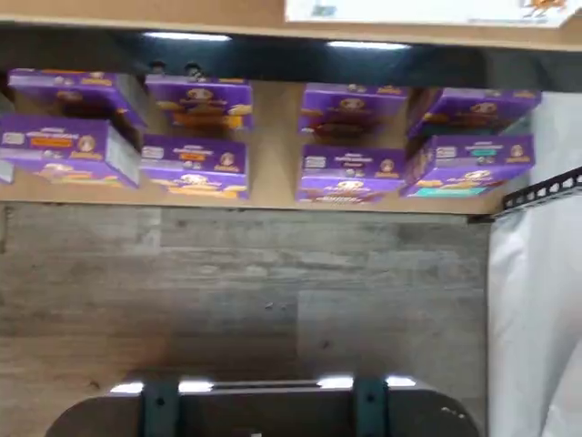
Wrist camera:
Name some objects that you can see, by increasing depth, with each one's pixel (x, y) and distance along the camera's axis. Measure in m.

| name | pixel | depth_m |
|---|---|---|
| purple snack box | [60, 150] | 0.729 |
| purple snack box | [185, 166] | 0.732 |
| purple snack box | [332, 174] | 0.742 |
| purple snack box | [446, 166] | 0.758 |
| purple snack box | [76, 92] | 0.767 |
| purple snack box | [326, 109] | 0.819 |
| purple snack box | [189, 102] | 0.821 |
| purple snack box | [432, 110] | 0.826 |

